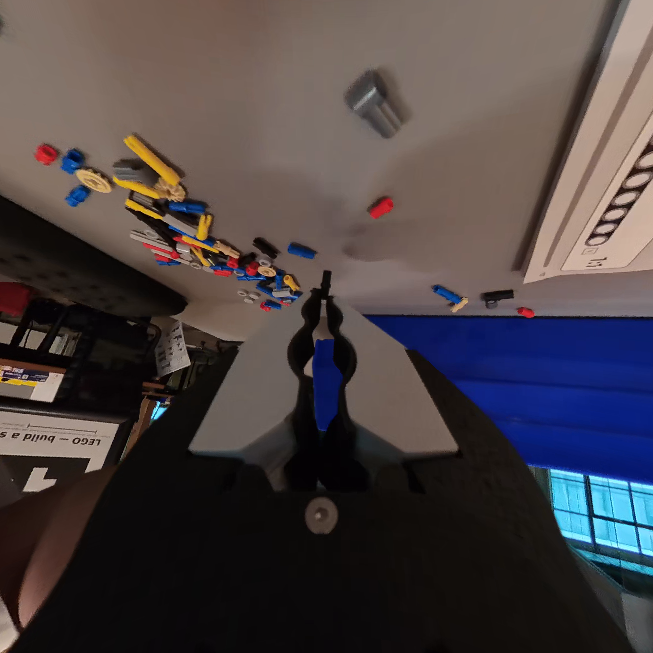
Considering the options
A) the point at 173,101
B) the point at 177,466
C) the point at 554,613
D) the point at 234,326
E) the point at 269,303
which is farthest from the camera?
the point at 234,326

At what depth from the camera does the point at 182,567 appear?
4.3 centimetres

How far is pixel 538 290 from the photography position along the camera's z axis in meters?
0.170

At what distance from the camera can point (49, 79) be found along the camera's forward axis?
0.292 feet

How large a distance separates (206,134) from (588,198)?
141mm

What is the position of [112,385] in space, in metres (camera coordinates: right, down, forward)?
(-1.418, 0.392, 1.811)

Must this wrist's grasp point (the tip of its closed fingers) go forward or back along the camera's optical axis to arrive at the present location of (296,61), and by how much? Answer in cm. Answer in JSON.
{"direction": "back", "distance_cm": 7.7}

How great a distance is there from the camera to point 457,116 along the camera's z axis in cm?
8.3

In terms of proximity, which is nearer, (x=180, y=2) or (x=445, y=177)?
(x=180, y=2)

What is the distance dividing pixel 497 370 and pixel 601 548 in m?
6.963

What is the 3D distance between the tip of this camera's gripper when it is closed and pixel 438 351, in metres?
0.115

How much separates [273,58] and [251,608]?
0.120 m

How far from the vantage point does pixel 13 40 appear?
8.0 cm

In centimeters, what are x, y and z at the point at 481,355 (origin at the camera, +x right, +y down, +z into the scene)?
(11.6, 2.2, 20.5)

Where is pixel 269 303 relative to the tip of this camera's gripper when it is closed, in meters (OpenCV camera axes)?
(-0.050, -0.005, 0.094)

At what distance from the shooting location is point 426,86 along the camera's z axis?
77mm

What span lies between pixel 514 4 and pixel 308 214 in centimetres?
9.0

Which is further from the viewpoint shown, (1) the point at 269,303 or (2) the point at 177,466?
(1) the point at 269,303

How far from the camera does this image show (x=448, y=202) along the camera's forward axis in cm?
11.5

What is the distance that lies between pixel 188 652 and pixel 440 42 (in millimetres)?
127

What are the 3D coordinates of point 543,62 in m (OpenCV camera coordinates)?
(0.054, -0.066, 0.069)

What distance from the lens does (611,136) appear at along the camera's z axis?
7.9 cm

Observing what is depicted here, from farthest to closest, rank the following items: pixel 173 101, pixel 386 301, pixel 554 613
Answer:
pixel 386 301 > pixel 173 101 > pixel 554 613

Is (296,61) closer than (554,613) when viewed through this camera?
No

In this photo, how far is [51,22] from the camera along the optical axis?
0.245 ft

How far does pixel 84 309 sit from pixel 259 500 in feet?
7.843

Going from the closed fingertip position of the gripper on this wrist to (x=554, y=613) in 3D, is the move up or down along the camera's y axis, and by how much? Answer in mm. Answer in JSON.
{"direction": "down", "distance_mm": 56}
